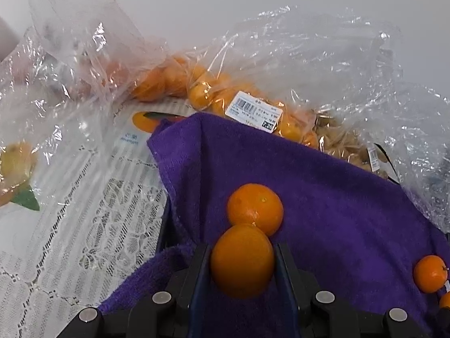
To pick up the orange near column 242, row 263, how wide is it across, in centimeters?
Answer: 2.9 cm
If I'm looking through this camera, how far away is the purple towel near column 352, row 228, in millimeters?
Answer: 228 mm
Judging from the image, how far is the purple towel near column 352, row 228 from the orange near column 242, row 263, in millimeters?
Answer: 167 mm
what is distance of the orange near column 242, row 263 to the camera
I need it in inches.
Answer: 4.0 in
